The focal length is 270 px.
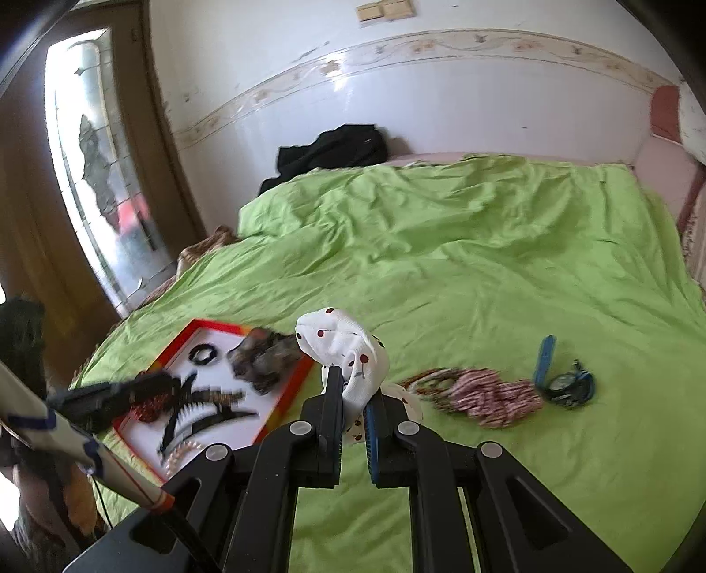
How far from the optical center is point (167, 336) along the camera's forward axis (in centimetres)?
46.7

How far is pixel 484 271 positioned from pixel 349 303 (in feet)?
0.799

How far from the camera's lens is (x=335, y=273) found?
1.828 feet

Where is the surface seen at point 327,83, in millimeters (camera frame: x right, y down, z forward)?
(-66, -706, 652)

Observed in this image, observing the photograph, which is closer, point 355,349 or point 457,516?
point 457,516

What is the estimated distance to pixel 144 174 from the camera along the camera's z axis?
0.839 metres

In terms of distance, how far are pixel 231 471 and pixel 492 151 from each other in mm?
852

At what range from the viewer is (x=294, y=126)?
79.0cm

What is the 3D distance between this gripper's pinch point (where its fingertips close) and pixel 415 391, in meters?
0.190

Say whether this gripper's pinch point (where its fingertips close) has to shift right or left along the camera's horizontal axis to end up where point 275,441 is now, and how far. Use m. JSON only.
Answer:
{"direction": "left", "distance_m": 0.022}

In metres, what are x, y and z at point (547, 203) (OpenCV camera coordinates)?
(0.372, -0.189, 0.381)

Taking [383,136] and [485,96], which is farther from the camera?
[383,136]

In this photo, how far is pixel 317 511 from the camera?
20.0cm

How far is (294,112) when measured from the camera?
0.754 meters

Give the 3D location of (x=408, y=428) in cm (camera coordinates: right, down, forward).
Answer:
(1.9, 3.9, 7.7)

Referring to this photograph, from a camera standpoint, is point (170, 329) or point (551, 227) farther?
point (170, 329)

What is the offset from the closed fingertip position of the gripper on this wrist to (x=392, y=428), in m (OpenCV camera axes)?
(0.013, 0.003, -0.050)

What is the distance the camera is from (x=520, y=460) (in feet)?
0.632

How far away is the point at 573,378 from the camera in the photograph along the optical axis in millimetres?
223

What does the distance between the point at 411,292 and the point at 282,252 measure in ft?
0.994

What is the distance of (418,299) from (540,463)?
0.306 metres

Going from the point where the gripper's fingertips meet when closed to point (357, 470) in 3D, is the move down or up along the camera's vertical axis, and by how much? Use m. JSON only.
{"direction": "down", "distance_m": 0.127}

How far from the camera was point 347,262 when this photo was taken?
0.571 meters

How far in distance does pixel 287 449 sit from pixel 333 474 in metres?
0.015

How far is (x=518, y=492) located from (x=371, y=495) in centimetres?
20.5

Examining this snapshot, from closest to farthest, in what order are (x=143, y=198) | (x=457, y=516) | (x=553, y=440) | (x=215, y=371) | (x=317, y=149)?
(x=457, y=516) → (x=553, y=440) → (x=215, y=371) → (x=317, y=149) → (x=143, y=198)

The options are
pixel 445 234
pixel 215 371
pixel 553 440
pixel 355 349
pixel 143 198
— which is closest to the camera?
pixel 355 349
